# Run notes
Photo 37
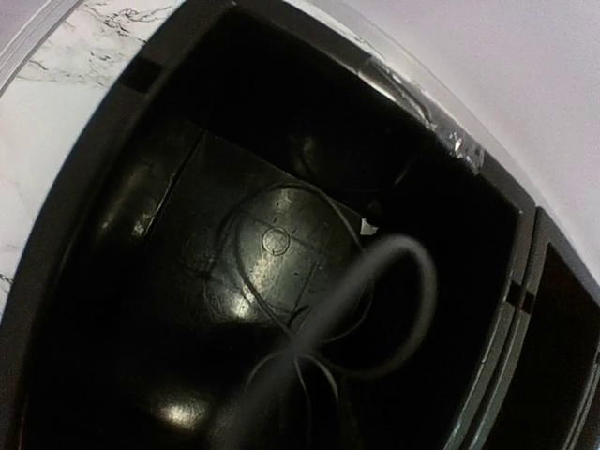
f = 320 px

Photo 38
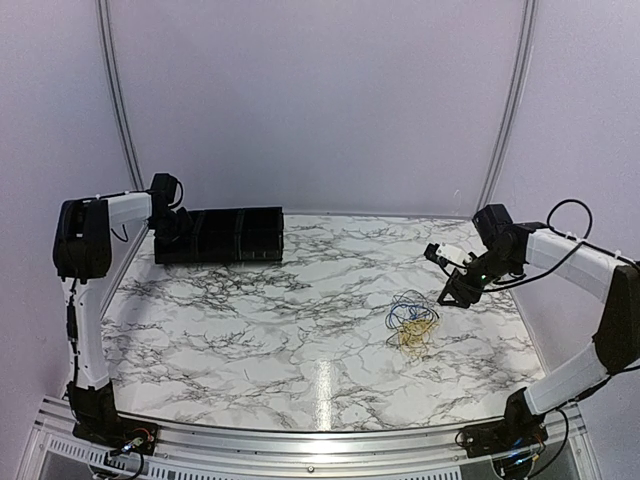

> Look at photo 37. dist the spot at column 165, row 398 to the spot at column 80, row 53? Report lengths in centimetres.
16.4 cm
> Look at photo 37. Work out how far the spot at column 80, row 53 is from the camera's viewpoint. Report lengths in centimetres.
10.9 cm
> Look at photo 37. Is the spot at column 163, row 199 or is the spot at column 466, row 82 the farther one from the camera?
the spot at column 466, row 82
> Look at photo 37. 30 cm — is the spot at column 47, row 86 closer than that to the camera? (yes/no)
yes
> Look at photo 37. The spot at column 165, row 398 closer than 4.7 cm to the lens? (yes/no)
no
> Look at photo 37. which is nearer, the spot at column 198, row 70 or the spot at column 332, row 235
the spot at column 198, row 70
